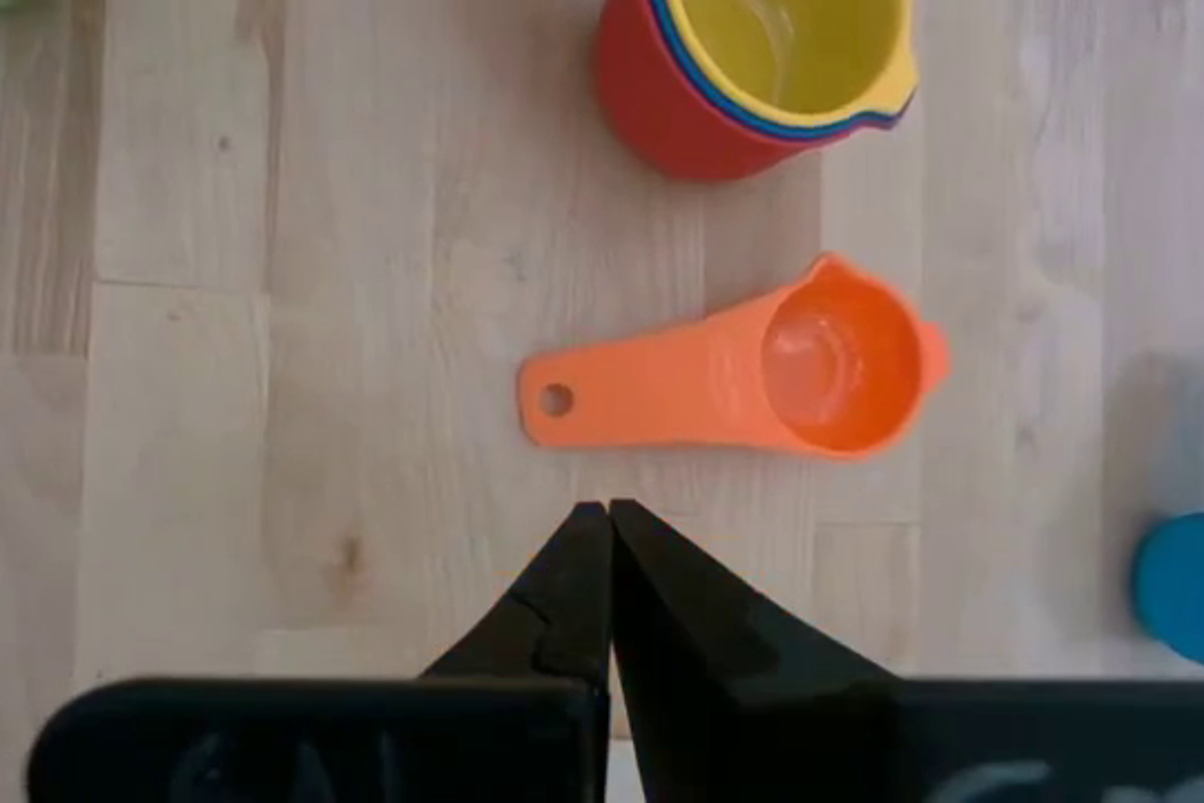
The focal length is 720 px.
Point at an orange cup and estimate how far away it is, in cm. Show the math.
Pixel: (741, 380)
Endpoints: (529, 356), (946, 356)
Apparent size = 946 − 529 = 417 px
Actual size ≈ 13.5 cm
Depth = focal length × actual size ÷ apparent size = 720 × 13.5 ÷ 417 = 23.3 cm
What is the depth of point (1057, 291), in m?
0.291
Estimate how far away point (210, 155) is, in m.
0.205
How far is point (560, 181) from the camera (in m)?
0.234
